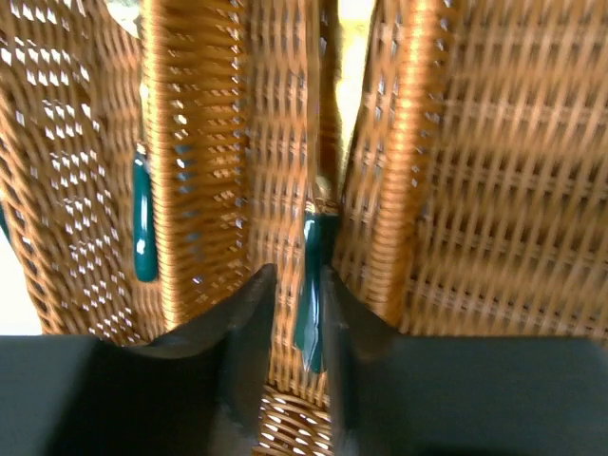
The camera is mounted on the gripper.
<question>how far ahead along the gripper direction is the knife at (310, 285)
Report lengths in cm. Digits only.</question>
<answer>0.8</answer>
<question>Lateral offset, tool tip to the knife at (310, 285)? Report lengths in cm. Digits only. Use signs: + is right.</question>
<answer>+0.5</answer>
